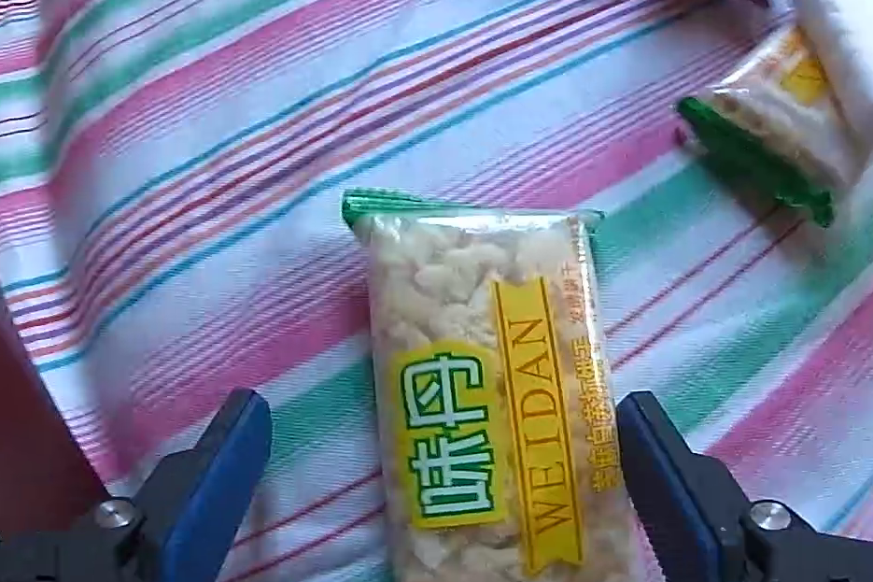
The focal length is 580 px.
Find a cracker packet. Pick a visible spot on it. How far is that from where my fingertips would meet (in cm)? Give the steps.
Where the fingertips would meet: pixel (438, 392), depth ~ 13.1 cm
Cracker packet: pixel (513, 539), depth ~ 9.8 cm
Ahead = object depth - fingertip depth = 9.8 - 13.1 = -3.3 cm
Right of the fingertips ~ 1.4 cm
Down from the fingertips ~ 2.1 cm
Total distance = sqrt(ahead**2 + right**2 + down**2) = sqrt((-3.3)**2 + 1.4**2 + 2.1**2) = 4.2 cm
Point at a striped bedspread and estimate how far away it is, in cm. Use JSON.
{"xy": [145, 109], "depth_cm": 16.9}
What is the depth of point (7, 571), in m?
0.056
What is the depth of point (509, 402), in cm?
10.8
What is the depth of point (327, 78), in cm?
16.9
